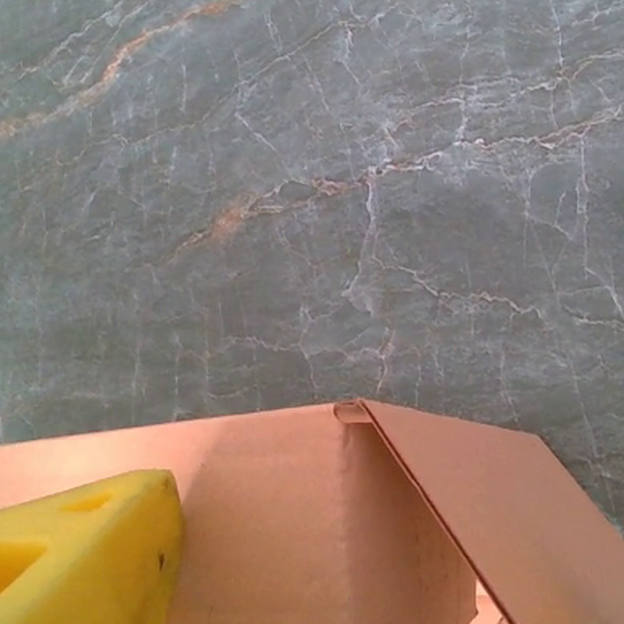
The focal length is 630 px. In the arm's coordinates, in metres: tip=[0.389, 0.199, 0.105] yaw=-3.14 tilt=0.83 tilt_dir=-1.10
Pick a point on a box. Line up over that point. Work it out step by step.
Box: at (357, 526)
Where the gripper would land: (407, 504)
Offset right in the image: about -0.003 m
Offset up in the image: about -0.003 m
Image right, in the arm's axes = (cos(yaw), sin(yaw)) = (cos(-3.14), sin(-3.14)) = (-1.000, -0.002)
Image up, in the arm's axes = (-sin(yaw), cos(yaw)) = (0.002, -1.000)
Move = offset right * image right + offset up * image up = -0.003 * (-1.000, -0.002) + (-0.003) * (0.002, -1.000) = (0.003, 0.003) m
Goal = tip + move = (0.389, 0.199) + (0.003, 0.003) = (0.392, 0.202) m
Length of the move = sqrt(0.003^2 + 0.003^2) = 0.004 m
Lined up before moving (within 0.02 m)? 0.004 < 0.02, so yes
